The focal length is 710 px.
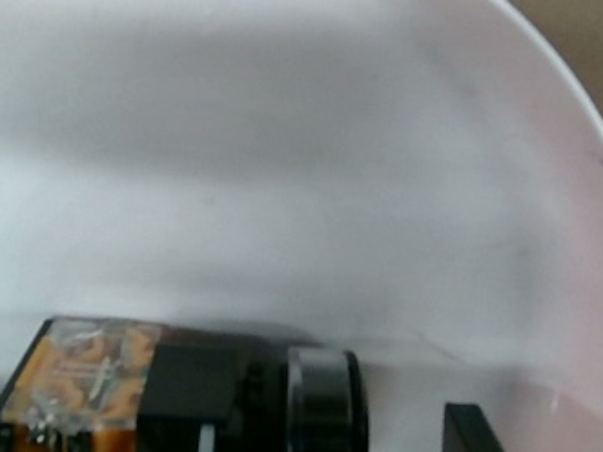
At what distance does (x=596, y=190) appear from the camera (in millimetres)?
132

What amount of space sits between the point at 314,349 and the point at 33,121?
0.074 m

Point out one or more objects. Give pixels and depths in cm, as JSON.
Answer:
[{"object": "orange switch", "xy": [184, 443], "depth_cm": 12.6}]

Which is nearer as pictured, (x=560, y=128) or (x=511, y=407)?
(x=560, y=128)

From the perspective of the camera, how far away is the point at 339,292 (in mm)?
153

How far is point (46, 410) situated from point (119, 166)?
48 millimetres

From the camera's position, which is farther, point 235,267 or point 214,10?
point 235,267

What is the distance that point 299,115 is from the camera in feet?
0.453

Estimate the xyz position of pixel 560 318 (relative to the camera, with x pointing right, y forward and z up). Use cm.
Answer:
(5.4, 15.0, -1.9)

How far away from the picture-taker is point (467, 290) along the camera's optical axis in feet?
0.501

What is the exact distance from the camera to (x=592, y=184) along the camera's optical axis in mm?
132

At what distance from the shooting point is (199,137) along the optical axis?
0.456ft

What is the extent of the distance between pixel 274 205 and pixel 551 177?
0.180 ft

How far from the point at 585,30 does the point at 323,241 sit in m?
0.067

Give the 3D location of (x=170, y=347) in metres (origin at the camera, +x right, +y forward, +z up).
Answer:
(-0.026, 0.143, -0.024)

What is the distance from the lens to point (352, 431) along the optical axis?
0.136 m

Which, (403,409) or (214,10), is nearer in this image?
(214,10)

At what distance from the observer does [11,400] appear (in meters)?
0.126
